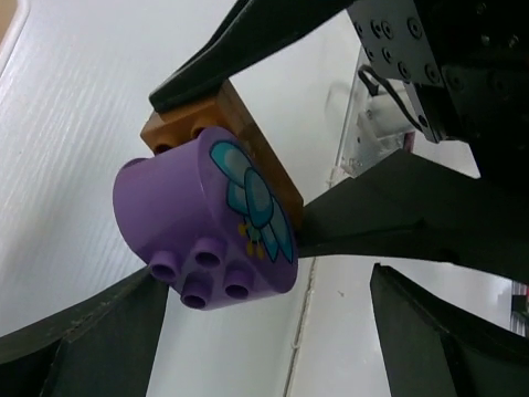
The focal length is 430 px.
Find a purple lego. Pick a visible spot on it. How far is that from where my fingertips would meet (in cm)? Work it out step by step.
Where the fingertips would meet: at (267, 274), depth ≈ 14.9 cm
Purple lego: at (200, 215), depth ≈ 11.8 cm
Ahead = object depth - fingertip depth = 11.8 - 14.9 = -3.1 cm
Right of the fingertips ≈ -1.7 cm
Down from the fingertips ≈ -2.0 cm
Total distance = sqrt(ahead^2 + right^2 + down^2) = sqrt((-3.1)^2 + (-1.7)^2 + (-2.0)^2) = 4.1 cm
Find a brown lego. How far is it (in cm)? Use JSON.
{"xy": [168, 131], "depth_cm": 14.3}
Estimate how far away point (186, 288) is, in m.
0.134
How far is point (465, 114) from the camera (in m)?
0.129
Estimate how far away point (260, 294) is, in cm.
14.0
